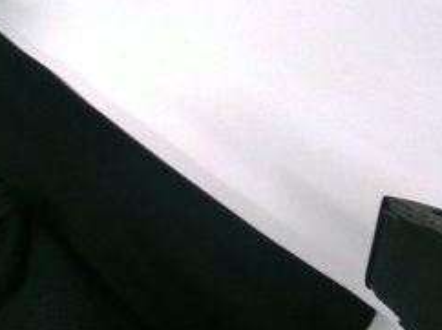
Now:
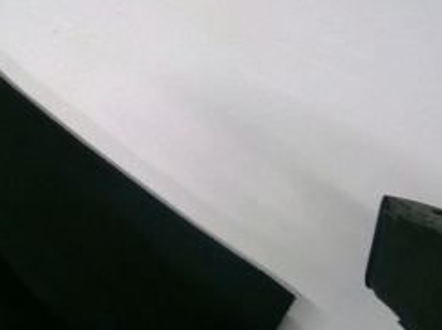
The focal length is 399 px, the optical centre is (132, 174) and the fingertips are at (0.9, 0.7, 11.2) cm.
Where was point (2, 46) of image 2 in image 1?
[75, 67]
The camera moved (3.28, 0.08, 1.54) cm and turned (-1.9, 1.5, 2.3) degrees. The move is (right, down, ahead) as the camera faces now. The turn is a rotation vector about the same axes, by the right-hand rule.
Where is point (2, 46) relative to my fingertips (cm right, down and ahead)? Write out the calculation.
Same point in image 1: (75, 67)
Lens distortion: small
With the camera's turn undone = (75, 67) rotated by (1.9, -1.5, -2.3) degrees = (59, 55)
Disparity in x = 59 - 2 = 57 px
Pixels from centre = 59 - 132 = -73 px
Depth = (focal length · move right - pixels from centre · move ahead) / disparity = (399 · 3.28 - (-73) · 1.54) / 57 = (1308.72 - (-112.42)) / 57 = 1421.14 / 57 = 24.9 cm
Right of the camera = (x - centre x) · depth / focal length = (2 - 132) · 24.9 / 399 = -8.1 cm
Down from the camera = (y - centre y) · depth / focal length = (46 - 174) · 24.9 / 399 = -8.0 cm
From the fingertips = (right, down, depth) - fingertips = (-8.1, -8.0, 24.9) - (0.9, 0.7, 11.2) = (-9.0, -8.7, 13.7) cm
Between the fingers? no
